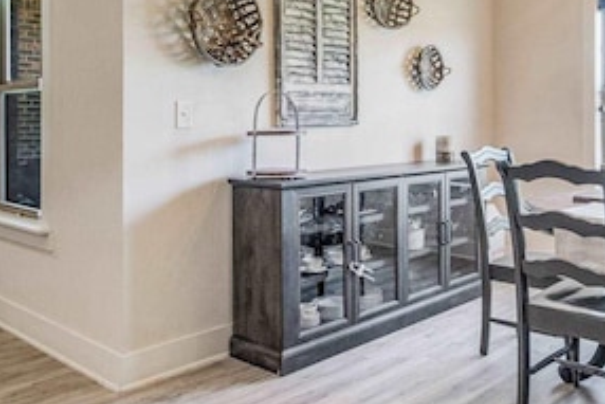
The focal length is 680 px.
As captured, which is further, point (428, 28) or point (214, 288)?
point (428, 28)

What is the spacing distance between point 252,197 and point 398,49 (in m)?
1.60

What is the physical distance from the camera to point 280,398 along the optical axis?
9.51 ft

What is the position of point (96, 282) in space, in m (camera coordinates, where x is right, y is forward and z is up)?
(-0.91, 3.23, -0.35)

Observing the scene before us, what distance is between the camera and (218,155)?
3323 mm

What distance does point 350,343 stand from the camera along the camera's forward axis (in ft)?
11.2

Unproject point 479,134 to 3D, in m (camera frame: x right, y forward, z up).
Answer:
(1.33, 4.90, 0.51)

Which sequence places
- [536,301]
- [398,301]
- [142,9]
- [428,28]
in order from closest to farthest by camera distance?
[536,301] < [142,9] < [398,301] < [428,28]

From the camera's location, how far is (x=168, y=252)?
10.4 ft

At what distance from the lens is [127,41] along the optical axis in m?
2.95

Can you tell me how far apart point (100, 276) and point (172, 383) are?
0.57 meters

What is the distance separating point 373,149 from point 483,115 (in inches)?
49.9

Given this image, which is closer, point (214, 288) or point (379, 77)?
point (214, 288)

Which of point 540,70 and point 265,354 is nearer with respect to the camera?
point 265,354

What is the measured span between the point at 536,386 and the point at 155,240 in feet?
5.81

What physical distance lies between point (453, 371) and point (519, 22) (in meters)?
2.84

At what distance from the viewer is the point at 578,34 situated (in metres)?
4.44

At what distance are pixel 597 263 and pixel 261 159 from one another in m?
1.70

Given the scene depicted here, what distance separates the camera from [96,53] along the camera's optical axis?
3.11 m

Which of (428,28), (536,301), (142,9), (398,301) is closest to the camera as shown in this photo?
(536,301)

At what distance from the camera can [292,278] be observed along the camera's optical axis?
3.13 meters

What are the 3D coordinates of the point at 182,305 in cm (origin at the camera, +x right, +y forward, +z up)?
(-53, 324, -46)

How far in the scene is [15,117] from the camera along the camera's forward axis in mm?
4057
